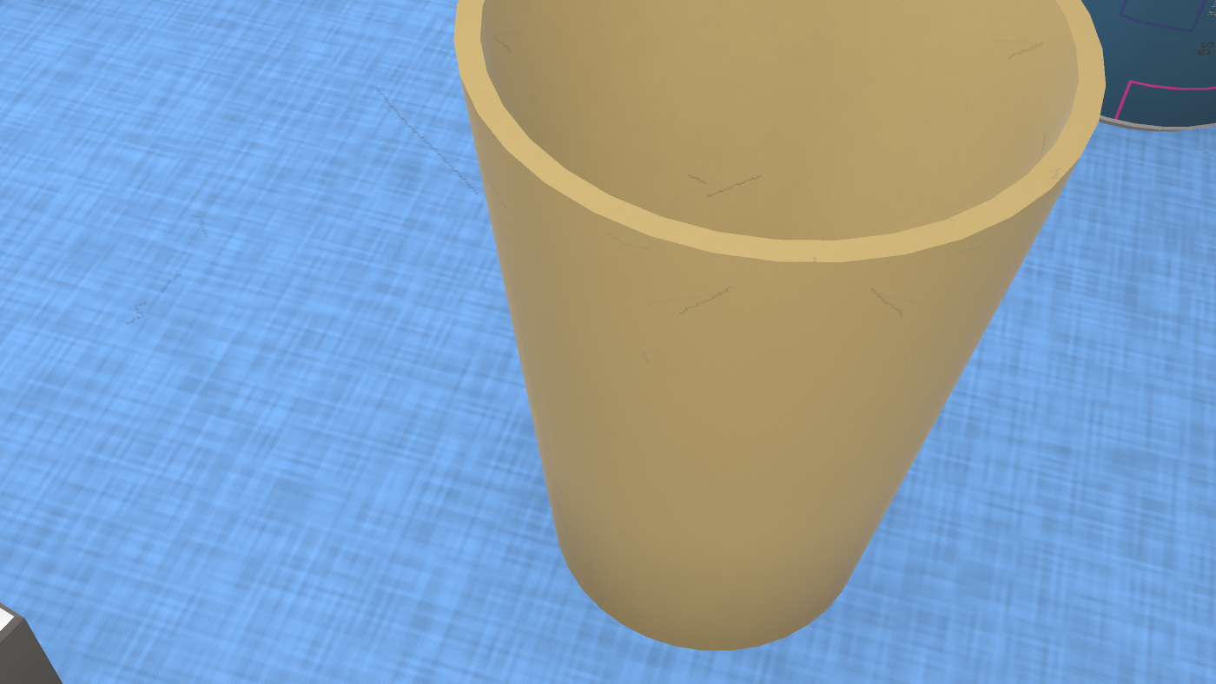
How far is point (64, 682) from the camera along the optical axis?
221mm

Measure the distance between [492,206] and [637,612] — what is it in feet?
0.26

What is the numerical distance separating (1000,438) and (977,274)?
0.11 m

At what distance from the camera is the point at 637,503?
7.58 inches

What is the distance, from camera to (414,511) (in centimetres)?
24.2

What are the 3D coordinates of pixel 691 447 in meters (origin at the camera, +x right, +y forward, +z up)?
(0.010, 0.175, -0.013)

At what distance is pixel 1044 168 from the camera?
5.95 inches

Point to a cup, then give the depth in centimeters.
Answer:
(743, 350), 15.5 centimeters

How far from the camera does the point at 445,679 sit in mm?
223

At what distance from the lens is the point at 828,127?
0.21 meters

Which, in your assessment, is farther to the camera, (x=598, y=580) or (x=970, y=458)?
(x=970, y=458)

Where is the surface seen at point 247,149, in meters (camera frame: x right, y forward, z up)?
(-0.075, 0.298, 0.040)

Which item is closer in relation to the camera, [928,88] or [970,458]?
[928,88]

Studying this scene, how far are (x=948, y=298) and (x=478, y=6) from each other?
0.06 m

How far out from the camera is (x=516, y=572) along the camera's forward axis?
0.23m

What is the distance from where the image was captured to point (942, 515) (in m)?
0.24

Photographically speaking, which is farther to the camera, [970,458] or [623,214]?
[970,458]
